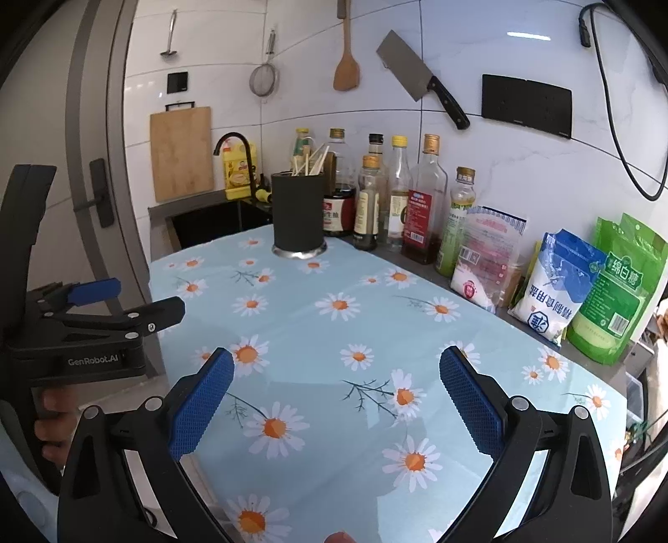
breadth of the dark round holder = 9.9 cm
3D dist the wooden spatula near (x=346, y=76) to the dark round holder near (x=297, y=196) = 39.3 cm
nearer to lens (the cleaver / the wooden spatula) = the cleaver
